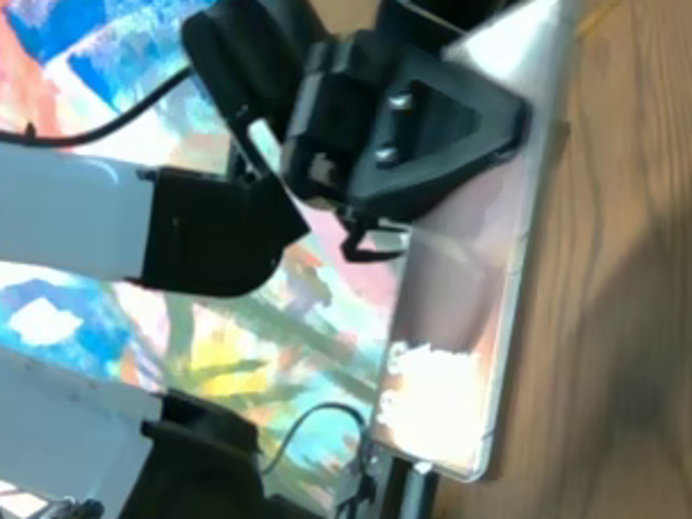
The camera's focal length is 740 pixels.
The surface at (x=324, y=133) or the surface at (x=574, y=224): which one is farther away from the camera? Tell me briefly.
The surface at (x=574, y=224), I'd say.
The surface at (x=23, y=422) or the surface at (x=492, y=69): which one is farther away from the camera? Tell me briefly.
The surface at (x=23, y=422), I'd say.
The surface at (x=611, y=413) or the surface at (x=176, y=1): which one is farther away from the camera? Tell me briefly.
The surface at (x=176, y=1), I'd say.
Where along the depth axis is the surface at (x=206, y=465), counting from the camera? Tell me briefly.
Roughly 0.394 m.
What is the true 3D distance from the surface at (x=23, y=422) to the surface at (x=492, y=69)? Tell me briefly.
Straight line: 0.275 m.
